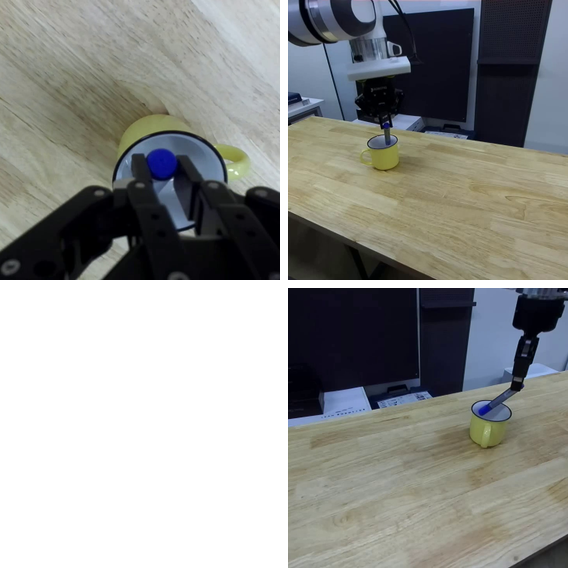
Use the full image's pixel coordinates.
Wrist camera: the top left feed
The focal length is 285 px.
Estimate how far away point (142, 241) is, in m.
0.087
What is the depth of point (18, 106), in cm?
30.9
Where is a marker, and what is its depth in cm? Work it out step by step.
Pixel: (162, 163)
Endpoints: (157, 149), (168, 178)
Size in pixels = sqrt((168 - 157)^2 + (178 - 149)^2) = 31 px
True size ≈ 1.8 cm
Depth = focal length * true size / size in pixels = 285 * 1.8 / 31 = 16.5 cm
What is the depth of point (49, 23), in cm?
28.1
